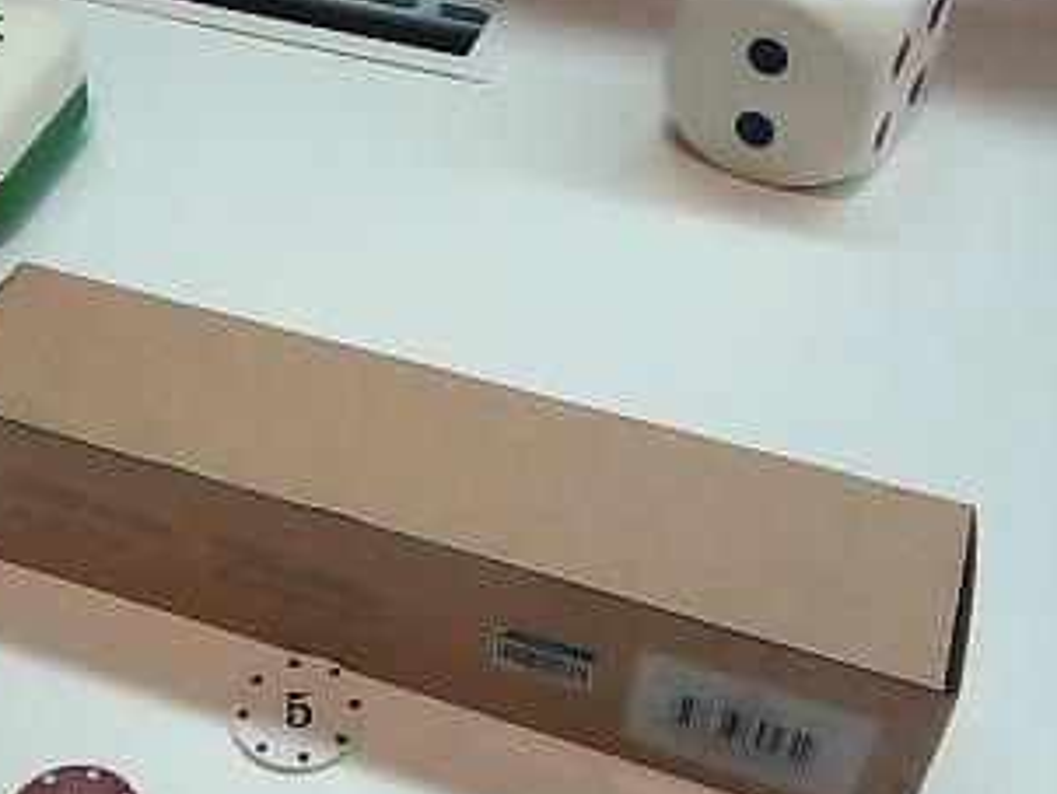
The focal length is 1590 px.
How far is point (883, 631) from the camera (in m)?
0.391
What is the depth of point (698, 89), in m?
0.611
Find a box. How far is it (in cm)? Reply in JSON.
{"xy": [722, 613], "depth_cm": 39.7}
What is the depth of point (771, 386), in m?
0.543
